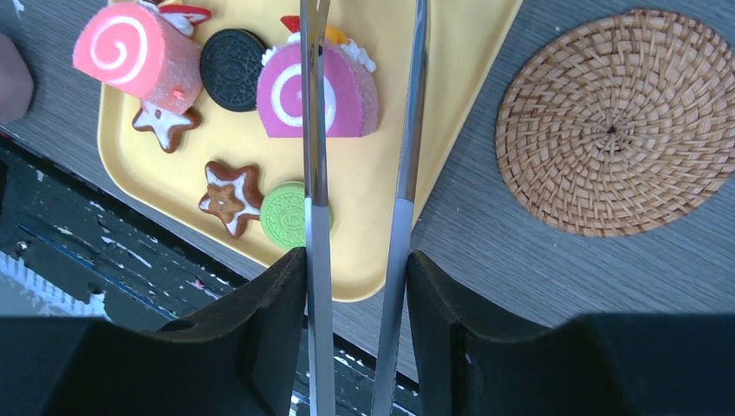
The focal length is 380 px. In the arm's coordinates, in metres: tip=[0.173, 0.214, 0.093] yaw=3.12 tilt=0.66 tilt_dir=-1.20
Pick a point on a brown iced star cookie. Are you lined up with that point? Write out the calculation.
Brown iced star cookie: at (230, 201)
Going straight down, the gripper lands at: (396, 208)
Gap right in the image ≈ -0.101 m
Gap up in the image ≈ 0.002 m
Image right, in the arm's axes = (cos(yaw), sin(yaw)) = (cos(3.12), sin(3.12)) = (-1.000, 0.022)
Image up, in the arm's axes = (-sin(yaw), cos(yaw)) = (-0.022, -1.000)
Move = gap right · image right + gap up · image up = -0.101 · (-1.000, 0.022) + 0.002 · (-0.022, -1.000) = (0.101, -0.004) m
Goal = tip + move = (0.173, 0.214) + (0.101, -0.004) = (0.274, 0.210) m
Distance to move = √(0.101² + (-0.004)²) = 0.101 m
Lined up (within 0.02 m)? 0.101 ≥ 0.02, so no
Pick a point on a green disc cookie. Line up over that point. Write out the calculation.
Green disc cookie: at (282, 210)
Going straight down, the gripper lands at: (396, 208)
Gap right in the image ≈ -0.068 m
Gap up in the image ≈ -0.002 m
Image right, in the arm's axes = (cos(yaw), sin(yaw)) = (cos(3.12), sin(3.12)) = (-1.000, 0.022)
Image up, in the arm's axes = (-sin(yaw), cos(yaw)) = (-0.022, -1.000)
Move = gap right · image right + gap up · image up = -0.068 · (-1.000, 0.022) + (-0.002) · (-0.022, -1.000) = (0.068, 0.001) m
Goal = tip + move = (0.173, 0.214) + (0.068, 0.001) = (0.241, 0.215) m
Distance to move = √(0.068² + 0.001²) = 0.068 m
Lined up to begin with (within 0.02 m)? 0.068 ≥ 0.02, so no
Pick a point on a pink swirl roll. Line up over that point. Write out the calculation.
Pink swirl roll: at (133, 52)
Going straight down, the gripper lands at: (396, 208)
Gap right in the image ≈ -0.133 m
Gap up in the image ≈ 0.087 m
Image right, in the arm's axes = (cos(yaw), sin(yaw)) = (cos(3.12), sin(3.12)) = (-1.000, 0.022)
Image up, in the arm's axes = (-sin(yaw), cos(yaw)) = (-0.022, -1.000)
Move = gap right · image right + gap up · image up = -0.133 · (-1.000, 0.022) + 0.087 · (-0.022, -1.000) = (0.131, -0.090) m
Goal = tip + move = (0.173, 0.214) + (0.131, -0.090) = (0.304, 0.124) m
Distance to move = √(0.131² + (-0.090)²) = 0.159 m
Lined up to begin with (within 0.02 m)? 0.159 ≥ 0.02, so no
